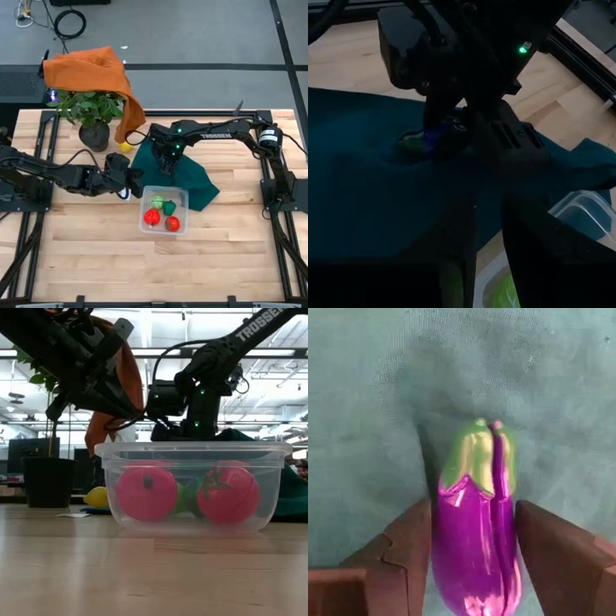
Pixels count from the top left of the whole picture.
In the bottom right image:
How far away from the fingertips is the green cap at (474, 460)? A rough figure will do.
23 mm.
